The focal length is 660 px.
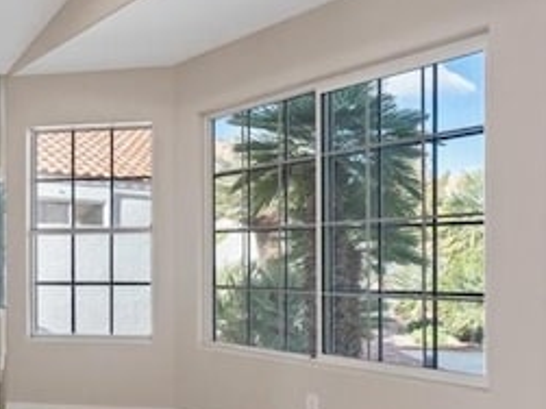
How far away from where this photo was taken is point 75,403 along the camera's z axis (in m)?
4.48

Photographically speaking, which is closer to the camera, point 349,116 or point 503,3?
point 503,3

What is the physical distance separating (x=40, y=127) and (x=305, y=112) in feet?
6.44

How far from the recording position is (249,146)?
4.30 m

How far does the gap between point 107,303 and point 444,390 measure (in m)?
2.41

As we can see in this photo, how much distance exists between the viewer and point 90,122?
465 centimetres

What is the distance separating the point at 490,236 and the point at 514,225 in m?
0.11

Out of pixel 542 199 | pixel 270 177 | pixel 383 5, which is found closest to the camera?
pixel 542 199

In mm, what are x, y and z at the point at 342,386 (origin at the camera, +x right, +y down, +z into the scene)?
(346, 959, 3567)

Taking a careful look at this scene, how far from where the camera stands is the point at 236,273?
432cm

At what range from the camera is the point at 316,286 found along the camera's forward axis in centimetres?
379

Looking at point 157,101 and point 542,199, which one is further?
point 157,101

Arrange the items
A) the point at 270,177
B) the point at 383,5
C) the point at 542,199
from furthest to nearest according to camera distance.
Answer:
the point at 270,177, the point at 383,5, the point at 542,199

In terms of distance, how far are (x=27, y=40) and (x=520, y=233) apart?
3177 millimetres

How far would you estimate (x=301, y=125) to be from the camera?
4.01m

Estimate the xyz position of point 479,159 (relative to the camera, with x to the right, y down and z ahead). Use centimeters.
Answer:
(87, -18, 327)

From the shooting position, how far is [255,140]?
426cm

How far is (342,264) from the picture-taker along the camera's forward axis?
3.72 m

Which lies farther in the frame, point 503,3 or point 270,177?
point 270,177

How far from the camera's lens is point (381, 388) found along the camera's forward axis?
3412 mm

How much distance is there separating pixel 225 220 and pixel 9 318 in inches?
68.5

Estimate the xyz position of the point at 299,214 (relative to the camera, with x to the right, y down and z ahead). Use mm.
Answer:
(124, 67, 3963)

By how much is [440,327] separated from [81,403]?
2.55 meters
